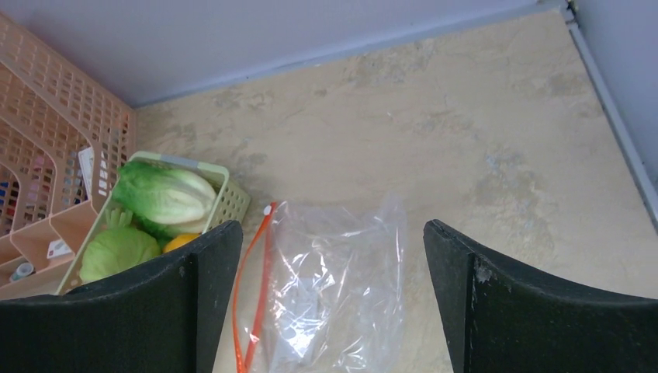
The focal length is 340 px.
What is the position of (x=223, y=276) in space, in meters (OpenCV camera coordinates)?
(-0.042, 0.032, 0.126)

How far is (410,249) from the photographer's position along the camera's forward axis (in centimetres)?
44.8

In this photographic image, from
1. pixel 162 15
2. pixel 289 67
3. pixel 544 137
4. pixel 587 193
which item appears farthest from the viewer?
pixel 289 67

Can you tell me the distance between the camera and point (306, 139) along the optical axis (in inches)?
22.33

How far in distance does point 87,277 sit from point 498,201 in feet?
1.789

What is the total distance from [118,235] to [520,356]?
50.7 cm

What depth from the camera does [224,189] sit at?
472 millimetres

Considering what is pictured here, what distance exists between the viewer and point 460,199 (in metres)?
0.456

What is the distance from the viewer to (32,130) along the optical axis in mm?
562

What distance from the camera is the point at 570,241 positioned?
398 mm

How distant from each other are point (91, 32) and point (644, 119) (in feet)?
2.779

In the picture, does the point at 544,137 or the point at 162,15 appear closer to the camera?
the point at 544,137

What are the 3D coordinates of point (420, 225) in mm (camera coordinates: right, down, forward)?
(116, 47, 457)

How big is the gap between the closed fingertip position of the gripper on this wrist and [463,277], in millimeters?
62

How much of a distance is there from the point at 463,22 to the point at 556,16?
5.51 inches

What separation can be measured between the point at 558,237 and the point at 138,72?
77.2 cm

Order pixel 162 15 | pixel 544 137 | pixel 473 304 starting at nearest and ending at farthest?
pixel 473 304, pixel 544 137, pixel 162 15

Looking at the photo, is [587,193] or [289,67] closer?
[587,193]

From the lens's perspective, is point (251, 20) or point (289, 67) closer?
point (251, 20)

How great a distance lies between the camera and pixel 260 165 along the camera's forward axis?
0.573 m

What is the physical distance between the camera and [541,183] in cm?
43.3

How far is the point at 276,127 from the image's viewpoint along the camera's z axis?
59.5cm

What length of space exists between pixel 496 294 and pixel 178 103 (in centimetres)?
74.6

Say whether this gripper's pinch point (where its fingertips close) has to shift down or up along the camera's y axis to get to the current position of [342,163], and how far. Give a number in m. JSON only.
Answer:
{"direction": "up", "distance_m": 0.059}

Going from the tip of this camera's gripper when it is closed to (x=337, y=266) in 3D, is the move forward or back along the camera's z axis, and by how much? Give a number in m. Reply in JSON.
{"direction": "forward", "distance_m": 0.316}

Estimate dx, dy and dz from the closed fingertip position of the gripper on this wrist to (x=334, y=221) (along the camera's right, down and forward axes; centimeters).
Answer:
(0.1, 2.8, 34.4)

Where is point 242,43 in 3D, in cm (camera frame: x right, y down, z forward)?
(-16.9, -27.0, 60.9)
